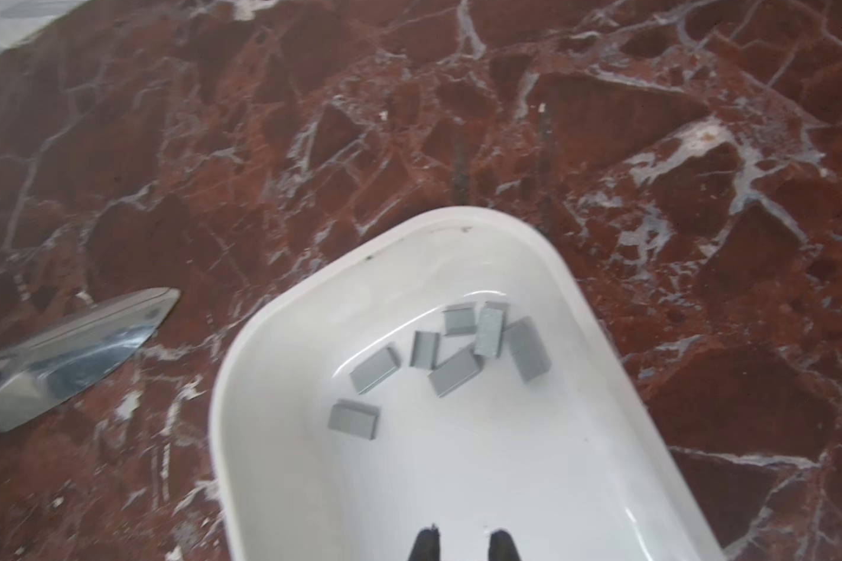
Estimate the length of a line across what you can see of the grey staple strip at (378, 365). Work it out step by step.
Real span ≈ 2.9 cm
Opposite edges: (353, 384), (396, 354)
Span in the image = sqrt((396 - 353)^2 + (384 - 354)^2) = 52 px
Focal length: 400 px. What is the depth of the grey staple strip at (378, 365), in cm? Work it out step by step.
Depth = focal length * real span / span in the image = 400 * 2.9 / 52 = 22.3 cm
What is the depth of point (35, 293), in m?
0.318
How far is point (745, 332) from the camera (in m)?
0.186
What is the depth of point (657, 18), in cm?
22.7
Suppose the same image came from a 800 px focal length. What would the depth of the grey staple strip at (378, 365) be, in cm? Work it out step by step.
Depth = focal length * real span / span in the image = 800 * 2.9 / 52 = 44.6 cm
